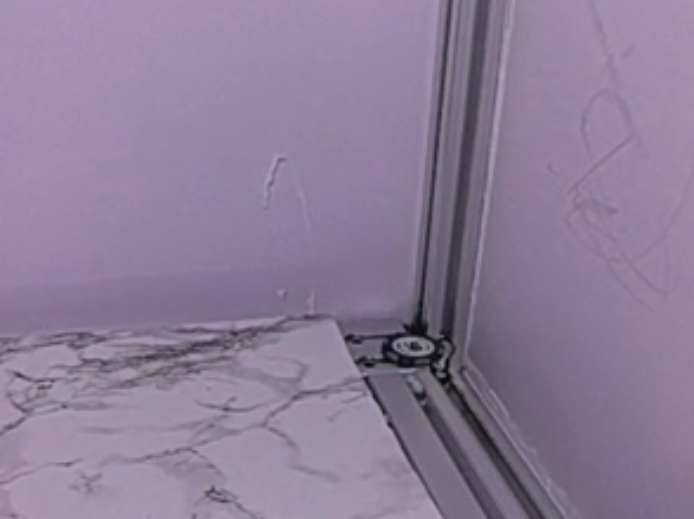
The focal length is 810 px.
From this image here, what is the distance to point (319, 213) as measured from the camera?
497 millimetres

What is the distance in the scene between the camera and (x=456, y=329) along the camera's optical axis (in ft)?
1.640

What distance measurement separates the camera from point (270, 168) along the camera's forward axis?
0.479 meters

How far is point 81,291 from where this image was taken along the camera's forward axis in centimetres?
48.0

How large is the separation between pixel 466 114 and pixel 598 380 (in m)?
0.180

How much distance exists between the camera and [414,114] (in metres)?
0.485

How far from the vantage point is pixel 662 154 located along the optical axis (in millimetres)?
313

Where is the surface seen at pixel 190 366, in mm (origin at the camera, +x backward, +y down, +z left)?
(-437, 58, 86)

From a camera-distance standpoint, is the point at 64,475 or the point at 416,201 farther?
the point at 416,201

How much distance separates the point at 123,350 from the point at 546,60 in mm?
278

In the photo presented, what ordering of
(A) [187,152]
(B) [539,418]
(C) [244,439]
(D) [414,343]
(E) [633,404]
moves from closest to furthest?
(E) [633,404] → (C) [244,439] → (B) [539,418] → (A) [187,152] → (D) [414,343]

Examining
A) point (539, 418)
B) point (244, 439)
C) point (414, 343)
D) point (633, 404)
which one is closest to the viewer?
point (633, 404)

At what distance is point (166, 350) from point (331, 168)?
0.145 metres

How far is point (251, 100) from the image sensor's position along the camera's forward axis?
46.0cm

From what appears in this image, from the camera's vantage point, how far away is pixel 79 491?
1.100ft

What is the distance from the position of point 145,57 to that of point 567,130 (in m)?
0.231

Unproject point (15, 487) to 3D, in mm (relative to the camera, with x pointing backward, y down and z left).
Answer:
(-334, 99, 150)

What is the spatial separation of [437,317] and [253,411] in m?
0.155

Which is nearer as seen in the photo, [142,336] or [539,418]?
[539,418]

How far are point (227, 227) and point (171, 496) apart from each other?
7.60 inches

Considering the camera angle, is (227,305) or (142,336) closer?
(142,336)

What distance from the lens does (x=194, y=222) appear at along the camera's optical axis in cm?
48.1

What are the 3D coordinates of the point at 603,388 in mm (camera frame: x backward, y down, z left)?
(-360, 59, -118)
